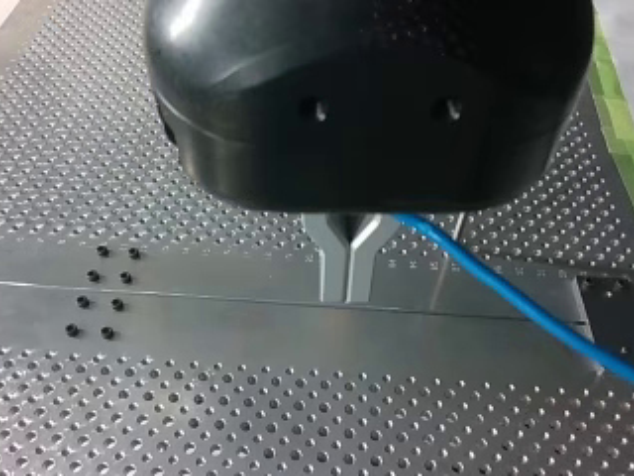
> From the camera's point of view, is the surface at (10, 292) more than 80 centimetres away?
no
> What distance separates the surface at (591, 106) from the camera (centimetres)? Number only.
76.1
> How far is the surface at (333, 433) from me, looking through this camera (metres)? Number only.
0.459
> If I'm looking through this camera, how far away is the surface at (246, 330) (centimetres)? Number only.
51.8
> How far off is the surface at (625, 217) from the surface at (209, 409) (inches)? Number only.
18.2
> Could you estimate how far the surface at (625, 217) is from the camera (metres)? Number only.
0.632
